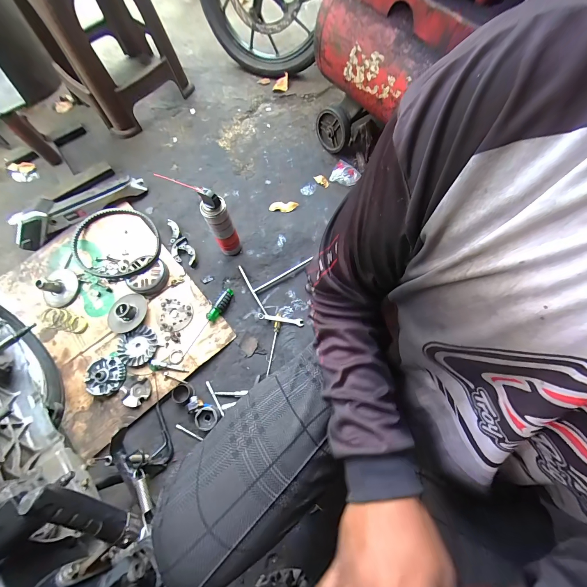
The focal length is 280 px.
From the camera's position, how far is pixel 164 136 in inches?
40.09

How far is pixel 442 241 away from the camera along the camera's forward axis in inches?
7.48

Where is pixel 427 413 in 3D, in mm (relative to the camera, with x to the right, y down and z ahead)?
(154, 139, 322)

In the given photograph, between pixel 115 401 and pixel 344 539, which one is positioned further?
pixel 115 401

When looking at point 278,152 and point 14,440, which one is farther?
point 278,152

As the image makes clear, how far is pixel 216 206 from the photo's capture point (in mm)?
687

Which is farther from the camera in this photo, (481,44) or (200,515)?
(200,515)

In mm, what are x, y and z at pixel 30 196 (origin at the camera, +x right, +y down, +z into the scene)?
(-894, -329, 952)

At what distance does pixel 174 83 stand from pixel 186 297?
0.828 m

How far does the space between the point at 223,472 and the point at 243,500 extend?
1.51 inches

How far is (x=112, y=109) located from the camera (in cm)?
96.5

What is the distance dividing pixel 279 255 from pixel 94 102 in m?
0.843

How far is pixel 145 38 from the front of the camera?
115.9cm

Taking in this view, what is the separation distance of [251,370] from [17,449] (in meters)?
0.460

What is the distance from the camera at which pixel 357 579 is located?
239 millimetres

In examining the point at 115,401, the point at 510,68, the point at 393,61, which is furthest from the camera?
the point at 115,401

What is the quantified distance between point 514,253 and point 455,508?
39.9 cm

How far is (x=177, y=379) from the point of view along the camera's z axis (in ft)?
2.432

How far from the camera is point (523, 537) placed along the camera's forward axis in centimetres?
34.1

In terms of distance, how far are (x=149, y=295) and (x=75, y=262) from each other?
10.76 inches

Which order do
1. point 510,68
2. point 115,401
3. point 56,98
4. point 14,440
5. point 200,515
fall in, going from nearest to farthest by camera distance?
point 510,68 < point 200,515 < point 14,440 < point 115,401 < point 56,98

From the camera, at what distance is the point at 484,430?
0.755 ft

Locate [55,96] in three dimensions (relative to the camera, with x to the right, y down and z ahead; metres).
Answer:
(-0.944, -0.782, 1.108)
